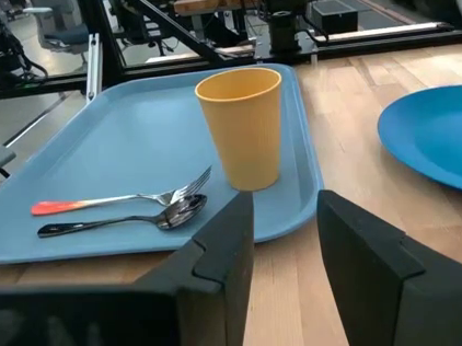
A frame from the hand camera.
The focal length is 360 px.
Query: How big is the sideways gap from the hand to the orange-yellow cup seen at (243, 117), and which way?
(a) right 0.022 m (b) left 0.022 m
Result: b
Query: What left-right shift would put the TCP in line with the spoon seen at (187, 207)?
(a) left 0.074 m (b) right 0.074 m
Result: a
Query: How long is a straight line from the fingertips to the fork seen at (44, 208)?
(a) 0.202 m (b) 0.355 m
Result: b
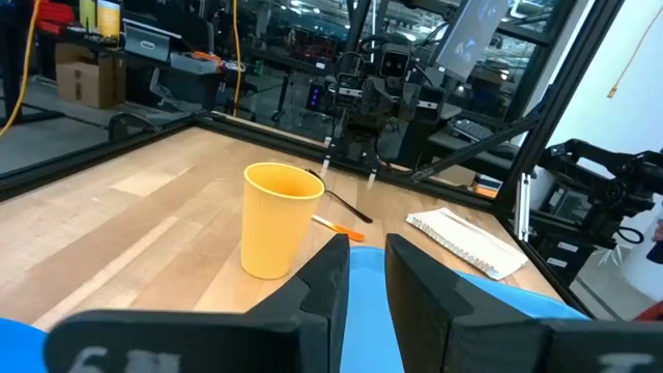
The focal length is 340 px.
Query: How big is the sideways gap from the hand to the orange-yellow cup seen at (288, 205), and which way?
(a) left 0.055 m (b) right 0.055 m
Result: a
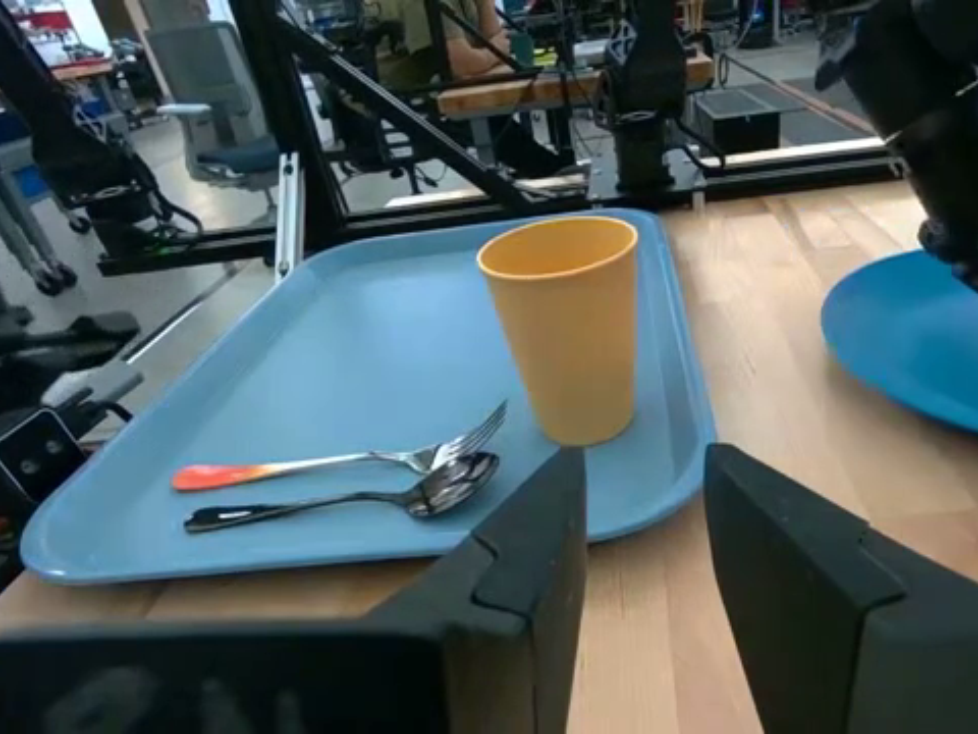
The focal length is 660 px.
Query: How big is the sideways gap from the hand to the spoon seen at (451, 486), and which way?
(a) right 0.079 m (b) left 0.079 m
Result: b
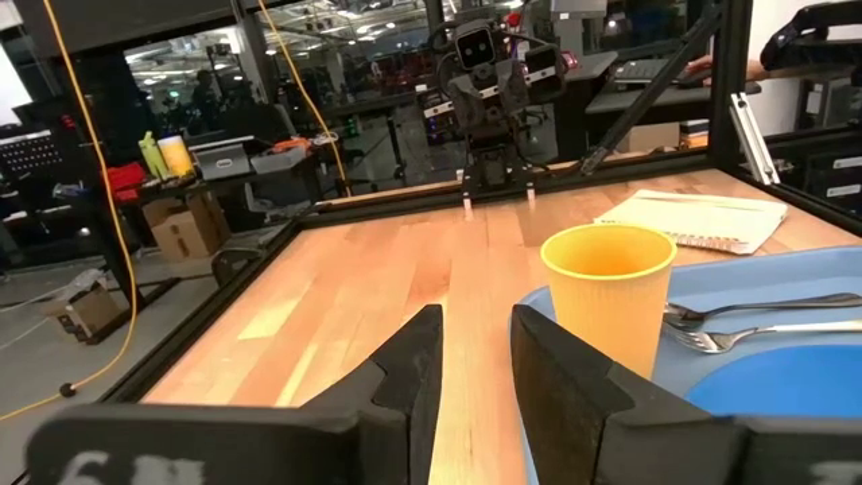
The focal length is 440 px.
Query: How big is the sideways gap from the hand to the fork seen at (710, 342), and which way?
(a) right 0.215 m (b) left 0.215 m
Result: a
